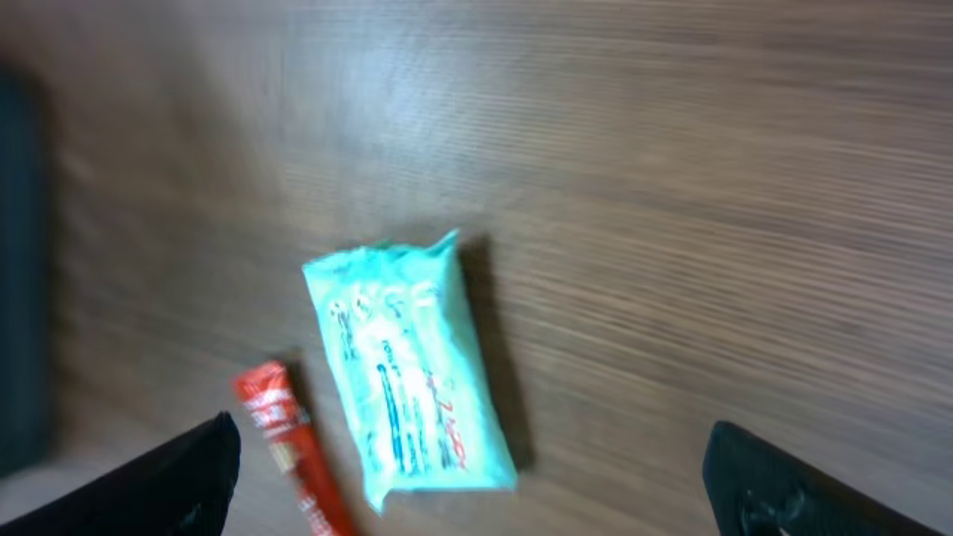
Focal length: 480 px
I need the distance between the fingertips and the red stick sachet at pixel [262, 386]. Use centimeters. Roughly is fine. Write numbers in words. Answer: Twenty-one centimetres.
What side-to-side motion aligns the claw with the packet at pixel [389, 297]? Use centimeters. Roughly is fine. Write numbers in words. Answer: Four centimetres to the left.
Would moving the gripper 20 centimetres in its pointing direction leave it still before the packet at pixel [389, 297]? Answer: Nope.
